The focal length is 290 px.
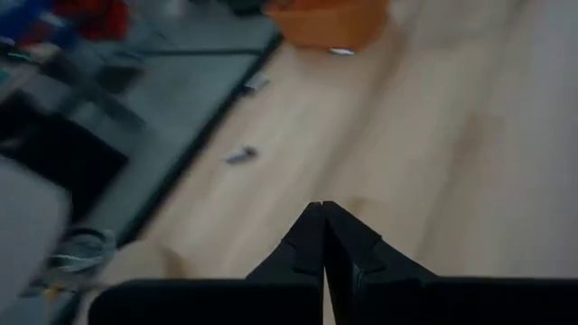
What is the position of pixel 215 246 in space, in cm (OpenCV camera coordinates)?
(-10.0, 10.7, 38.6)

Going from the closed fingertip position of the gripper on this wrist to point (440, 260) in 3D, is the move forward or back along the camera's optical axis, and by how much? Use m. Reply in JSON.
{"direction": "forward", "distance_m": 0.154}

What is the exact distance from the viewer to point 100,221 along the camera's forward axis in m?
2.039

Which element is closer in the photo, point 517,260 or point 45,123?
point 517,260

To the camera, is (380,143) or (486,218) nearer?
(486,218)

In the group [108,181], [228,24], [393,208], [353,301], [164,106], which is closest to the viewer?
[353,301]

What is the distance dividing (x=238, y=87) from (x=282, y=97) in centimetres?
10.5

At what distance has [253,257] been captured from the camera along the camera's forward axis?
351mm

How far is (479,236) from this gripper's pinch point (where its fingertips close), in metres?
0.224

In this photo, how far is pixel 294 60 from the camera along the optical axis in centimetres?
55.2

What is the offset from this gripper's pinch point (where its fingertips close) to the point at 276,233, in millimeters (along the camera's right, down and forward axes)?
(-27, 64, 246)

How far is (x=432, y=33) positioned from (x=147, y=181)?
6.749ft

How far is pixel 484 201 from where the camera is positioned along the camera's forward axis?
27.4cm

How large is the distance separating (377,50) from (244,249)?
36.2 centimetres

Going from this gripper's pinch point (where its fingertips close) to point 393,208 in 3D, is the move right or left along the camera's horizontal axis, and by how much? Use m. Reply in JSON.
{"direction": "right", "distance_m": 0.098}

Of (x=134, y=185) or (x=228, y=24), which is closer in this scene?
(x=134, y=185)

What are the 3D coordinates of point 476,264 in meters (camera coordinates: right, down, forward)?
(0.160, 0.085, 0.250)

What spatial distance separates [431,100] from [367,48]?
0.542ft

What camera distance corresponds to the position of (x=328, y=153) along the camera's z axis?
39.0cm

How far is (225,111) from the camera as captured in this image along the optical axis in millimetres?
542

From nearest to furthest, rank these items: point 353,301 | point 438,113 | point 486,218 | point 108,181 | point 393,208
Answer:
1. point 353,301
2. point 486,218
3. point 393,208
4. point 438,113
5. point 108,181

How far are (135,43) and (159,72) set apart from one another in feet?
2.733

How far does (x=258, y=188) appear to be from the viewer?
0.411 metres

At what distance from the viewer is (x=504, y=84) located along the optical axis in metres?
0.333

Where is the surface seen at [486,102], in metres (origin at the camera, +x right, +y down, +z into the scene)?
(0.223, -0.072, 0.331)

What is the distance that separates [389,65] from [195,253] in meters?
0.386

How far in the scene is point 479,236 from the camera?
26.0 cm
